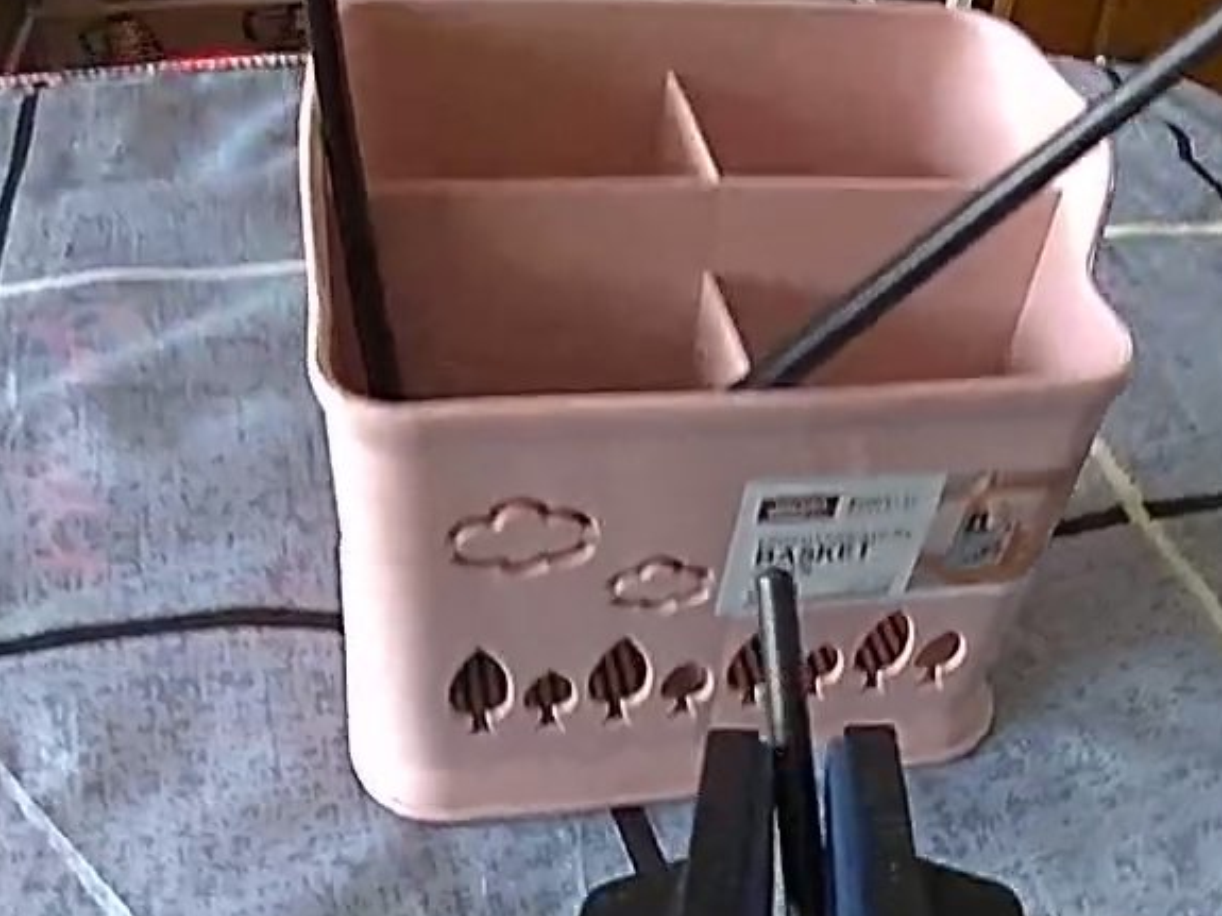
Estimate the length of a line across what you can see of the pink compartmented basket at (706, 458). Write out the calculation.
Actual size ≈ 13.9 cm
Opposite edges: (316, 409), (1128, 382)
Size in pixels = √((1128 − 316)² + (409 − 382)²) = 812 px
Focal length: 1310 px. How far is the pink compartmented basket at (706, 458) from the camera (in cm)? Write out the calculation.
Distance = focal length × actual size ÷ size in pixels = 1310 × 13.9 ÷ 812 = 22.4 cm
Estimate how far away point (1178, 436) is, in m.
0.398
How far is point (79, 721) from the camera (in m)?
0.253
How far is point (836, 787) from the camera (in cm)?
11.1
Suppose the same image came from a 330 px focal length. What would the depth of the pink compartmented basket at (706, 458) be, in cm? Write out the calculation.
Distance = focal length × actual size ÷ size in pixels = 330 × 13.9 ÷ 812 = 5.6 cm
